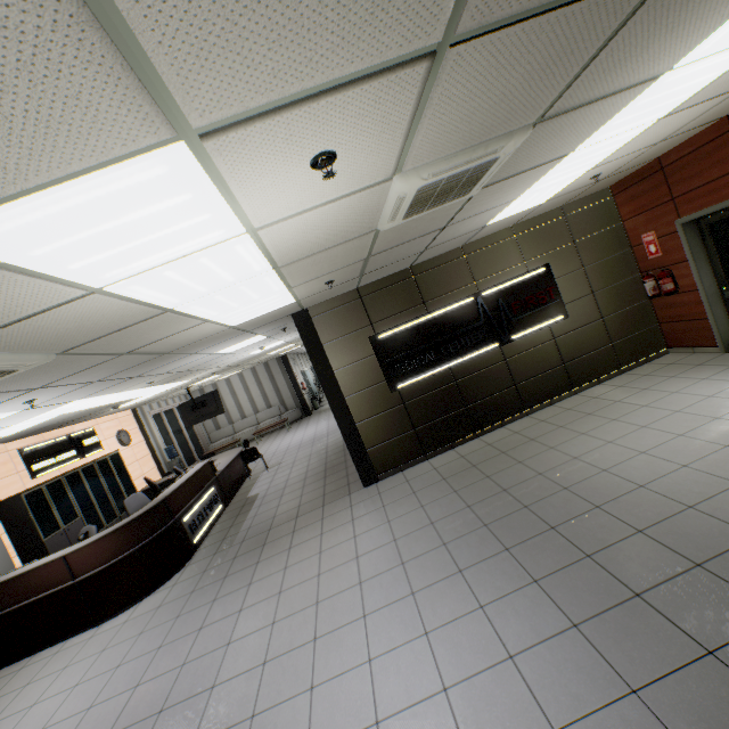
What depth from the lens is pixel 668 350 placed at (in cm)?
684

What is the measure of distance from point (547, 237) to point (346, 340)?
4.09 m

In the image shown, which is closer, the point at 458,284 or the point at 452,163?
the point at 452,163

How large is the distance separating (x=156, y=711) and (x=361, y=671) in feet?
6.77

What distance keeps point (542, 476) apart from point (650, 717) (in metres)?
2.73

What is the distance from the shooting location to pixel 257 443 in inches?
623

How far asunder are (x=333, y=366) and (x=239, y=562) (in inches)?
133

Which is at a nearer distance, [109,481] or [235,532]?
[235,532]

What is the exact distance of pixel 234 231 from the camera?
2.18 m

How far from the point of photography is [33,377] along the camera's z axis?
3.56 metres

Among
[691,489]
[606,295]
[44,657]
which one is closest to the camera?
[691,489]

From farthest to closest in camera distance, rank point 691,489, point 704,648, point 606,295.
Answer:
point 606,295, point 691,489, point 704,648

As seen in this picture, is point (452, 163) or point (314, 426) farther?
point (314, 426)

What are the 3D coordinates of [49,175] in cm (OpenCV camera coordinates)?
(-104, -62, 121)

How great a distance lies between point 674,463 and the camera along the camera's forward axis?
12.4 ft

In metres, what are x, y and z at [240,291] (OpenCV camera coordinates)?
(-1.19, -0.71, 3.52)

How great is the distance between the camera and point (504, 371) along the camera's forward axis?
6.61 meters

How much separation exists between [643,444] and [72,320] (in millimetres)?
5754

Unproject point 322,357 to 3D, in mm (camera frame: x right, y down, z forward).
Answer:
(-717, -128, 6289)

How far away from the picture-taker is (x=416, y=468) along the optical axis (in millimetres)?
6336

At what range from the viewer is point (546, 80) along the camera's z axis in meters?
1.92

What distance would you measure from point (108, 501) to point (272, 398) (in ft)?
30.4

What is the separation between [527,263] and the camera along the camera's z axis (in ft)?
21.6
